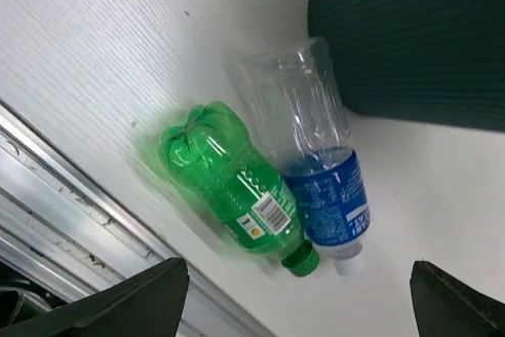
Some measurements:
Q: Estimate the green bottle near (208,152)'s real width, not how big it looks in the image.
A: Somewhere near 5.5 centimeters.
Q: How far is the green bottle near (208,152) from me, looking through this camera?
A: I'd say 26.3 centimeters.
